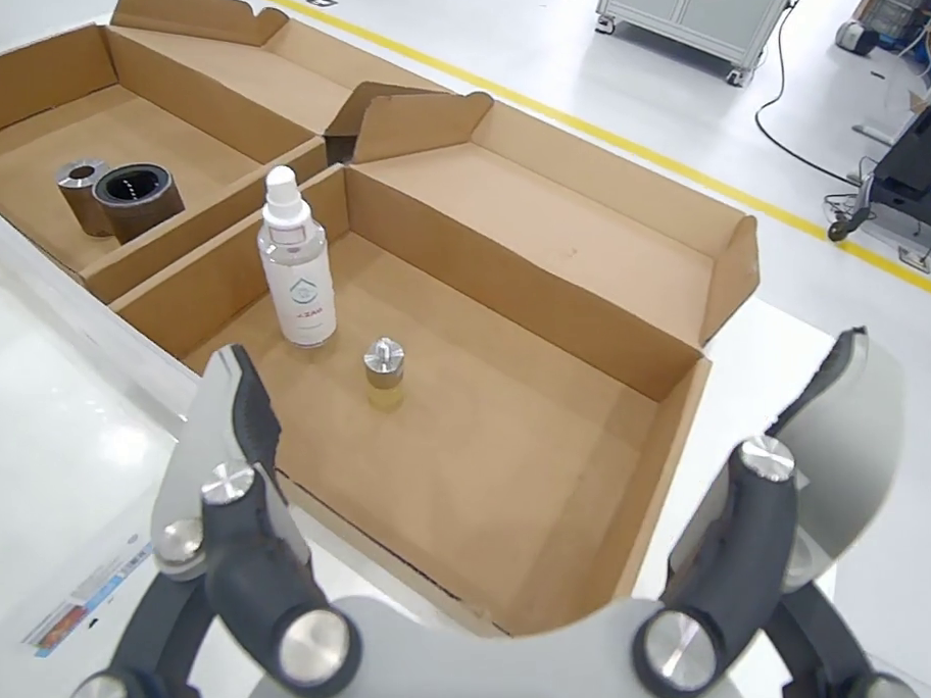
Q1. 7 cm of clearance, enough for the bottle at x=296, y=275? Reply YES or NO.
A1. YES

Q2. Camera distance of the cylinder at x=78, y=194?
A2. 35.7 cm

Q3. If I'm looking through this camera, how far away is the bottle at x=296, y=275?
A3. 30.2 cm

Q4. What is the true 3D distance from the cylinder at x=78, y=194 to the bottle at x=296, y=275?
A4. 21.6 cm

